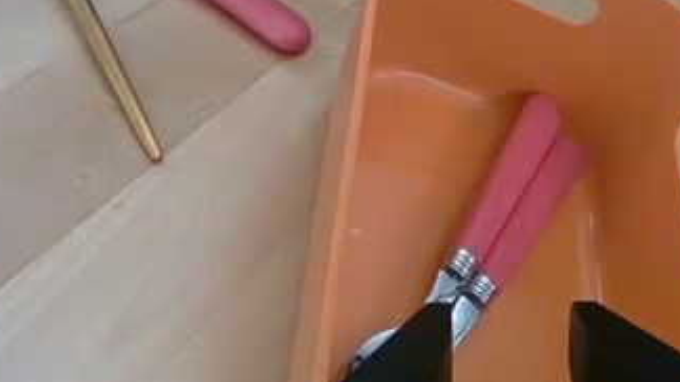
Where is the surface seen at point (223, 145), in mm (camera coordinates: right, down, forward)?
(-39, -15, 245)

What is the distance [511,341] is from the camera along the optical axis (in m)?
0.239

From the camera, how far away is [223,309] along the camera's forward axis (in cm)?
21.5

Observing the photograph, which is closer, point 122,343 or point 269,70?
point 122,343

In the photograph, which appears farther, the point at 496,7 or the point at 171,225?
the point at 496,7

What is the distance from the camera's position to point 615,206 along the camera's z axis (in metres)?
0.269

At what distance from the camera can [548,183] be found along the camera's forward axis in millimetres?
269

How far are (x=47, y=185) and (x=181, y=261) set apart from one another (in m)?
0.045

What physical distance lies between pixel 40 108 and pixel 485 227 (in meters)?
0.151

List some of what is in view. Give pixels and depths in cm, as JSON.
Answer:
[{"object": "orange tray", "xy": [395, 76], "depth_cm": 28.0}]

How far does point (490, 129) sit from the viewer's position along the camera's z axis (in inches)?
11.31

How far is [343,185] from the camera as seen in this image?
0.152 metres

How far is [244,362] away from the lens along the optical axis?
0.684 ft

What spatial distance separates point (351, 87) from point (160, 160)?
0.280 ft

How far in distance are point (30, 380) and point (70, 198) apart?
5.5 centimetres

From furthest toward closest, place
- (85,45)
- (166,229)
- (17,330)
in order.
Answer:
1. (85,45)
2. (166,229)
3. (17,330)

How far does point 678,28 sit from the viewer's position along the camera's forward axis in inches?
9.62

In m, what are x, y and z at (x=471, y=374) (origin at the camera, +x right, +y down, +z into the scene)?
(0.045, 0.063, 0.226)
